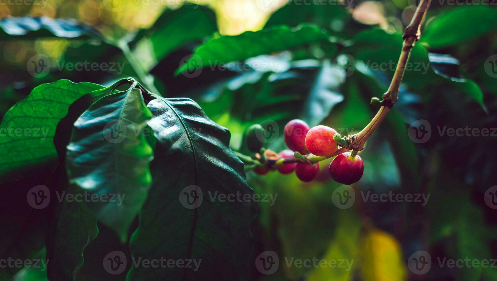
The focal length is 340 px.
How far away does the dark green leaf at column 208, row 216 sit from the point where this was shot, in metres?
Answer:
0.136
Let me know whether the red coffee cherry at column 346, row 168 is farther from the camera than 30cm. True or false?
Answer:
False
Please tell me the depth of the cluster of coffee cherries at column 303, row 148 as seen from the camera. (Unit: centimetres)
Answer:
16.5
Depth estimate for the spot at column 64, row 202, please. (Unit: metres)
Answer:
0.136
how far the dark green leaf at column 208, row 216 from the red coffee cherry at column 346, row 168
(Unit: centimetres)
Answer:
5.8
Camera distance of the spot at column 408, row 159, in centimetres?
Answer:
23.0
